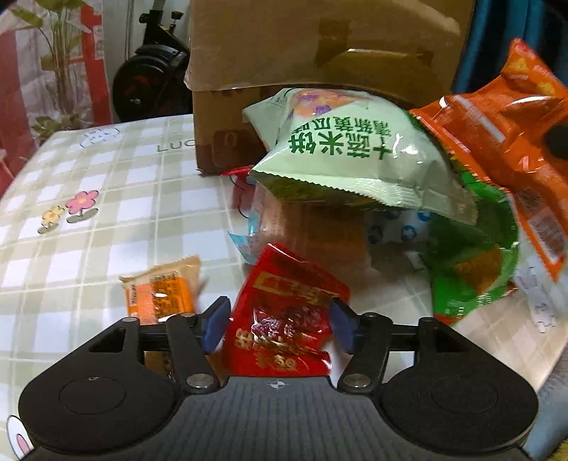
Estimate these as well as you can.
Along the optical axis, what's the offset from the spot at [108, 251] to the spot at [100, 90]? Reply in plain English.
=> The additional distance from the camera to the spot at [100, 90], beyond the spot at [108, 251], is 53.7 cm.
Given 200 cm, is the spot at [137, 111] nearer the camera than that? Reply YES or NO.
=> YES
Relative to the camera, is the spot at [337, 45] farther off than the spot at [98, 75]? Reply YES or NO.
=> NO
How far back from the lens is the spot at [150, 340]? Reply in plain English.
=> From the lens, the spot at [150, 340] is about 8.5 cm away.
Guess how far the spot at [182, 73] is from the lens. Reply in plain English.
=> Seen from the camera, the spot at [182, 73] lies at a depth of 91.4 cm.
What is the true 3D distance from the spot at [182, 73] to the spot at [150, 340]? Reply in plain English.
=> Measured in 3D, the distance from the spot at [182, 73] to the spot at [150, 340] is 117.8 cm.
